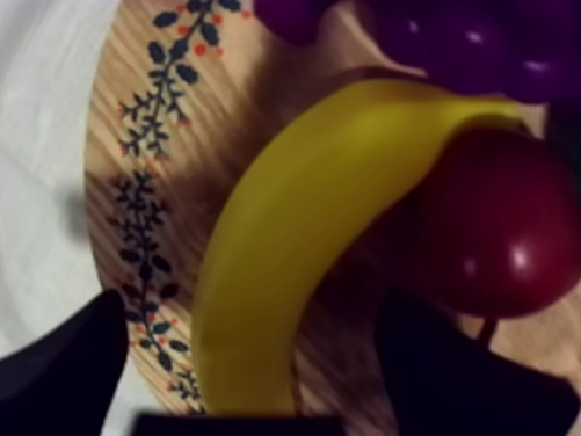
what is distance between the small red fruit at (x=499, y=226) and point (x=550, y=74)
35 millimetres
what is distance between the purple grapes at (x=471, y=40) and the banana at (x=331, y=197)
48 millimetres
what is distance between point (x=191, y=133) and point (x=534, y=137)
95 millimetres
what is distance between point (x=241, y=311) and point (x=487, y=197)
67 millimetres
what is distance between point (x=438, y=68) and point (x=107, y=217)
113 millimetres
